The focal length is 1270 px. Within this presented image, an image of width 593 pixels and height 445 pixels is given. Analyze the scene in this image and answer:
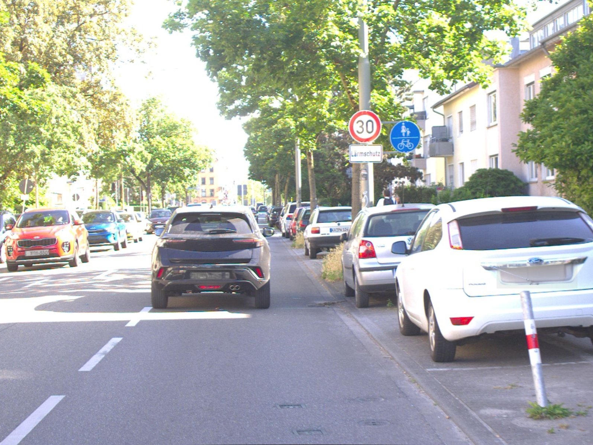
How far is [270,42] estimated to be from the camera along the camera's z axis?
22.5 meters

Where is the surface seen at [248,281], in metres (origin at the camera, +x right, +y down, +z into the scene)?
(-0.68, 0.83, 17.89)

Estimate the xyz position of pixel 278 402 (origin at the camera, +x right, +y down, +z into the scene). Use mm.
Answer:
(-136, 1393, 9895)

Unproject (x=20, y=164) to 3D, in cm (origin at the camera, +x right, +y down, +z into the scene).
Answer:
(-1272, -267, 5854)

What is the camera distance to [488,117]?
7365 centimetres

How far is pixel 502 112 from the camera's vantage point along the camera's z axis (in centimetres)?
6420

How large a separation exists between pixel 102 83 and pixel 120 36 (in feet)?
7.80

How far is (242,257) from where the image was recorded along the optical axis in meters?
18.0

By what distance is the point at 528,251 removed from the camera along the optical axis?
36.3 feet

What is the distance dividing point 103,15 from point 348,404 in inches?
1942

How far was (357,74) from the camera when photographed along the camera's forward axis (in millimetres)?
27855

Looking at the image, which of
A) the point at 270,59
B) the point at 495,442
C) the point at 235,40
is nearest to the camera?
the point at 495,442

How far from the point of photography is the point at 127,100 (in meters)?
60.0

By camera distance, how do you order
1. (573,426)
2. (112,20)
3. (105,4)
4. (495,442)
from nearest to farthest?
(495,442), (573,426), (112,20), (105,4)

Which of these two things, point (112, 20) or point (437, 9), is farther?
point (112, 20)

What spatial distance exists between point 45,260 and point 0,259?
339 cm

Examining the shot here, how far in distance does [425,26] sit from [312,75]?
2.44m

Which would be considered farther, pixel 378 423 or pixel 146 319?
pixel 146 319

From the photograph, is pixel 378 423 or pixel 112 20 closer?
pixel 378 423

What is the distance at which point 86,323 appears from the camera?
16.5 meters

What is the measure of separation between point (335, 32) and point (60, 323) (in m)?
8.36

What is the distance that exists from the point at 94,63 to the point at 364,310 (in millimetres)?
46392

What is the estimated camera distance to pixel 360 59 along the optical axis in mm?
23902
